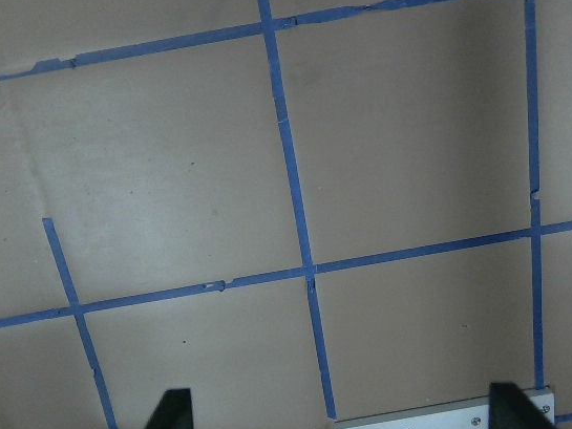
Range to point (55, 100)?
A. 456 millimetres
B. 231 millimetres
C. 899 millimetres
A
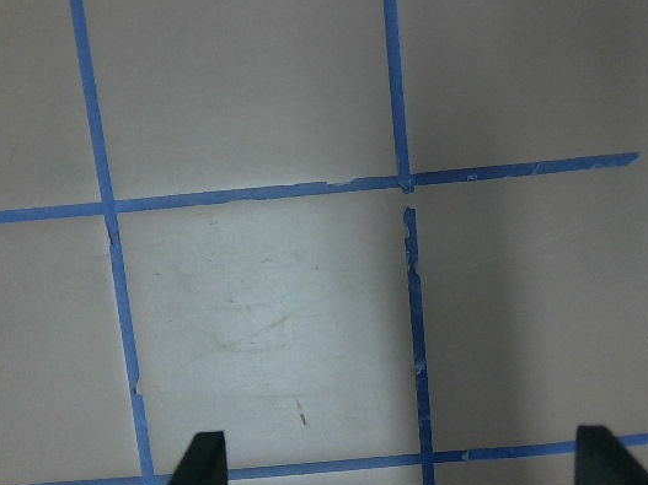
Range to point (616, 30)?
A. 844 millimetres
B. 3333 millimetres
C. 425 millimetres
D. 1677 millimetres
C
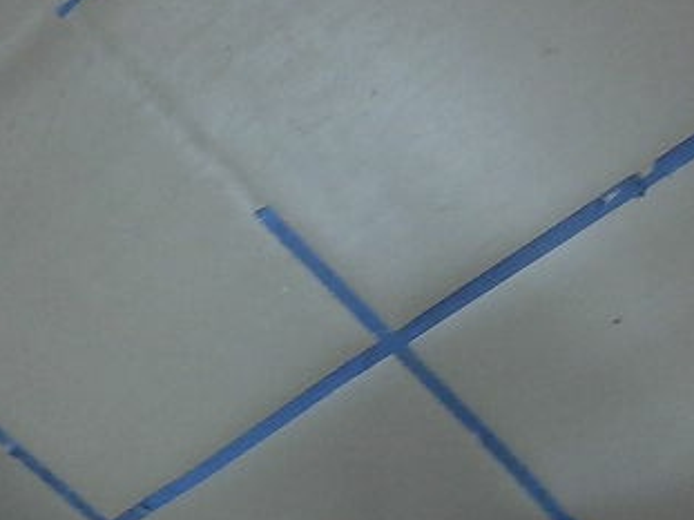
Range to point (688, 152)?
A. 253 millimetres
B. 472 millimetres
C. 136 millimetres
B
